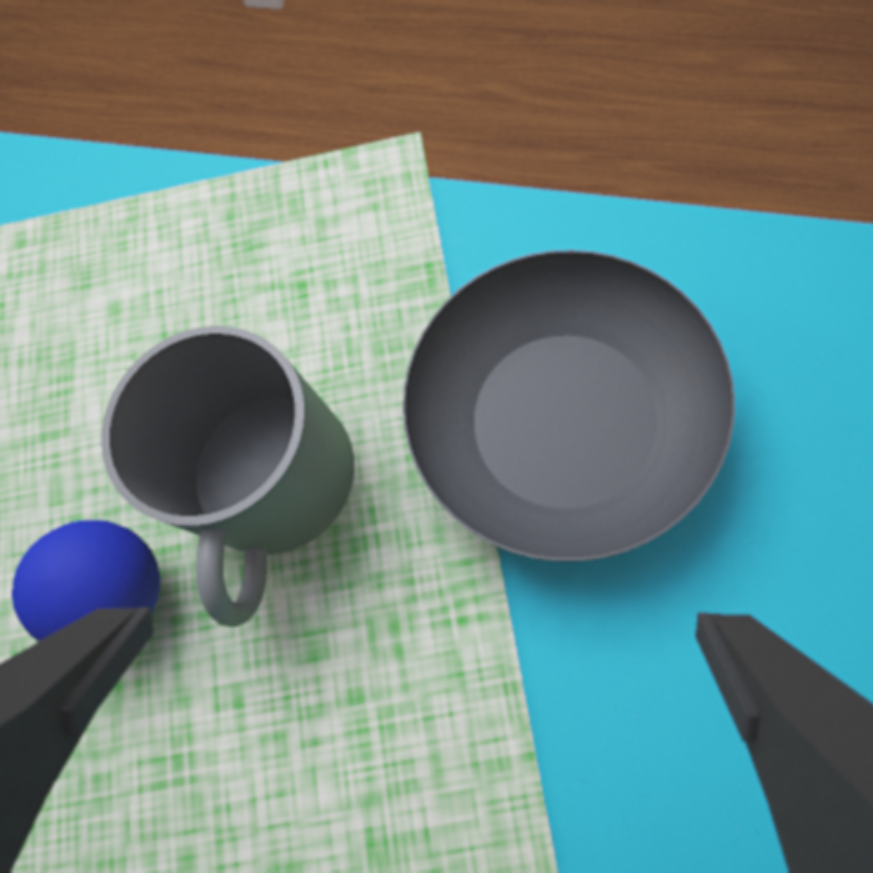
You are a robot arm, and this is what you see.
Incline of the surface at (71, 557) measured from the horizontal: 23°
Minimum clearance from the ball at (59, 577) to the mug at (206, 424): 1.8 cm
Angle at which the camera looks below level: 70°
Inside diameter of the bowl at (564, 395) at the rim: 13.7 cm
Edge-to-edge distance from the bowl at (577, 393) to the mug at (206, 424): 3.1 cm
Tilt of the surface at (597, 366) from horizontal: 0°
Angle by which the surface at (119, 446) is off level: 89°
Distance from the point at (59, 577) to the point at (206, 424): 9.4 cm
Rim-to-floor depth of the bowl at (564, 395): 3.2 cm
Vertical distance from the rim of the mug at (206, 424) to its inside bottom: 7.3 cm
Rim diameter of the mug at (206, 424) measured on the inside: 7.4 cm
